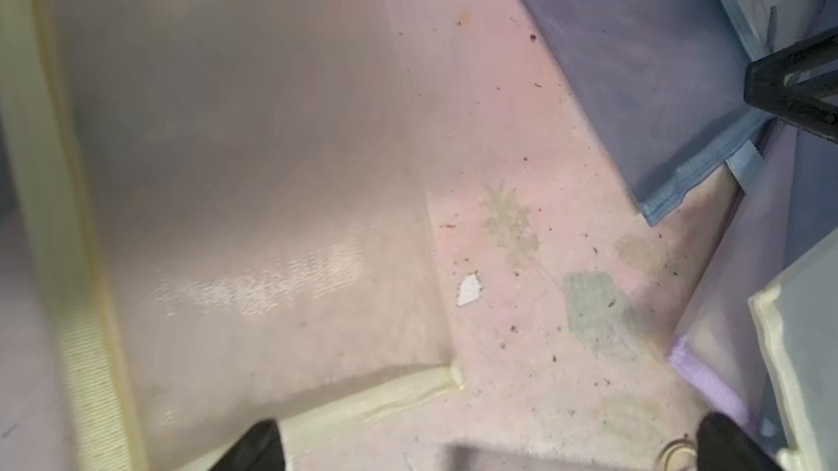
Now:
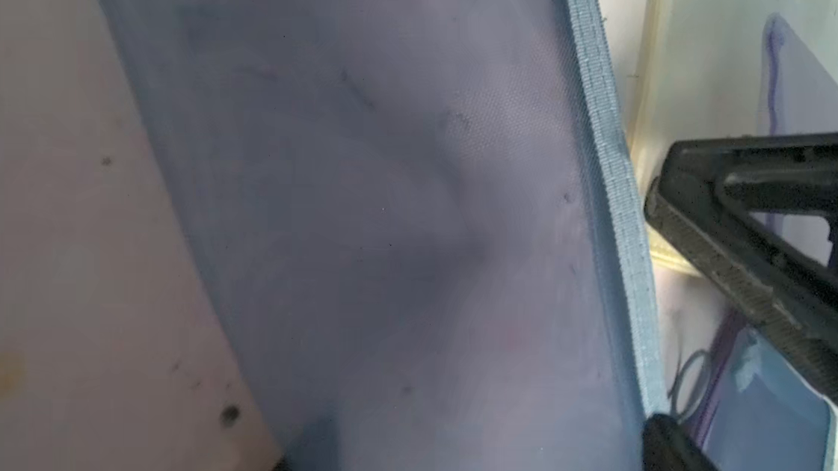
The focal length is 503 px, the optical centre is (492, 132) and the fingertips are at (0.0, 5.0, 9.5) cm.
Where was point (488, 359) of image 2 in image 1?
[644, 26]
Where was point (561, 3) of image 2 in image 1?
out of view
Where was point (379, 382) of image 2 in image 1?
[585, 29]
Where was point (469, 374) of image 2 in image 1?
[627, 27]
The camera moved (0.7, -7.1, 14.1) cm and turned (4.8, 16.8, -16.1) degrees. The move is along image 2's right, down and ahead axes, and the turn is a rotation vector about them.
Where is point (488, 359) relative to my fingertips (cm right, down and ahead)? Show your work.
Same point in image 1: (644, 26)
Lens distortion: small, but non-square pixels can throw off triangulation
Estimated depth: about 11.8 cm
Right of the camera: about -0.1 cm
Down from the camera: about 5.0 cm
From the fingertips = (right, down, depth) - fingertips = (-0.1, 5.0, 11.8) - (0.0, 5.0, 9.5) = (-0.1, 0.0, 2.3) cm
Would the fingertips close on that exact spot? no
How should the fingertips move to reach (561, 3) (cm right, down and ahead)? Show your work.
Same point in image 1: out of view, so can't triangulate
Estimated depth: about 13.4 cm
Right of the camera: about 1.8 cm
Down from the camera: about -3.2 cm
From the fingertips = (right, down, depth) - fingertips = (1.8, -3.2, 13.4) - (0.0, 5.0, 9.5) = (1.8, -8.2, 3.9) cm
Would the fingertips close on that exact spot? no
